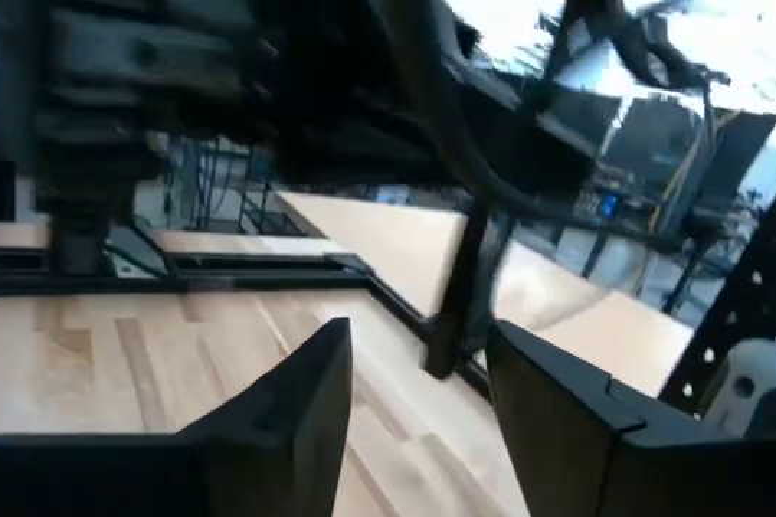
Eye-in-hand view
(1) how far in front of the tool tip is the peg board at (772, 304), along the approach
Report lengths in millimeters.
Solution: 136 mm
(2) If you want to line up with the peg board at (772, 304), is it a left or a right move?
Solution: Right
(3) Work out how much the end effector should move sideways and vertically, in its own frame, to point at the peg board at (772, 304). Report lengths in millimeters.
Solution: 208 mm right, 57 mm down
